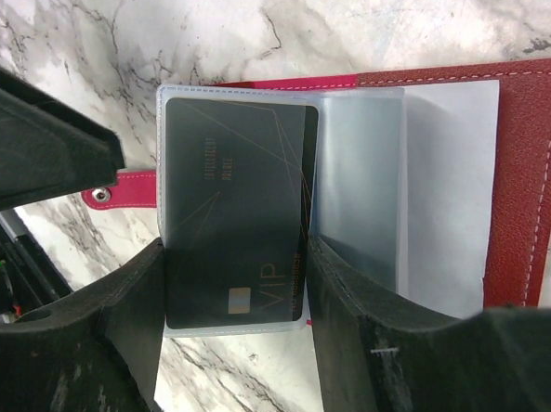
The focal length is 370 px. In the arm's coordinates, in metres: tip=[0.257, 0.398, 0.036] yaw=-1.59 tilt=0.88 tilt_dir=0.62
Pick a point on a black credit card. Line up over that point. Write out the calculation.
Black credit card: at (240, 158)
Spot straight below the gripper: (242, 245)
Gap right in the picture ≈ 0.009 m
Gap up in the picture ≈ 0.036 m
Picture right, in the arm's axes = (cos(yaw), sin(yaw)) = (cos(-1.59), sin(-1.59)) = (-0.019, -1.000)
Picture up, in the arm's axes = (-sin(yaw), cos(yaw)) = (1.000, -0.019)
Move = gap right · picture right + gap up · picture up = 0.009 · (-0.019, -1.000) + 0.036 · (1.000, -0.019) = (0.036, -0.010) m
New position = tip + move = (0.257, 0.398) + (0.036, -0.010) = (0.293, 0.388) m
Length of the move = √(0.036² + (-0.010)²) = 0.037 m
Already lined up (within 0.02 m)? 0.037 ≥ 0.02, so no
